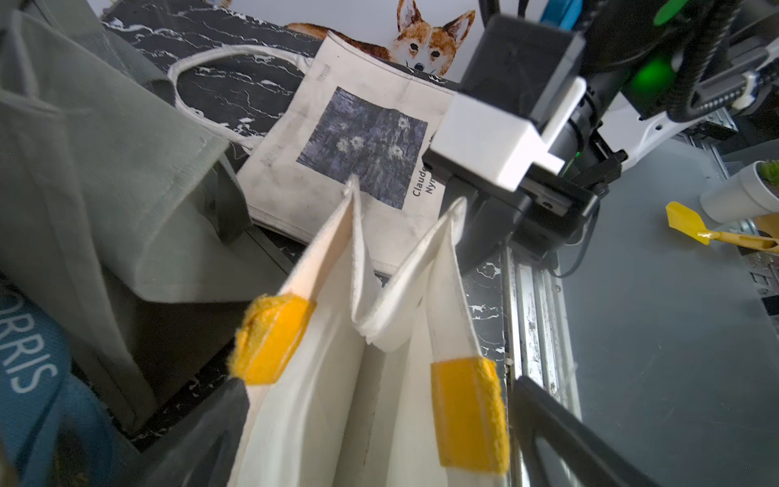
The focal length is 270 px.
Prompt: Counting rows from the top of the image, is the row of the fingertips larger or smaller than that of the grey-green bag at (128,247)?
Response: Larger.

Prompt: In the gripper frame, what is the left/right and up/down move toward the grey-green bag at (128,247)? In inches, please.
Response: 4.9 inches to the left; 0.9 inches up.

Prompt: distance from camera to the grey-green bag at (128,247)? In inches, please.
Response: About 5.3 inches.

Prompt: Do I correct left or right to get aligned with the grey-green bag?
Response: Left.

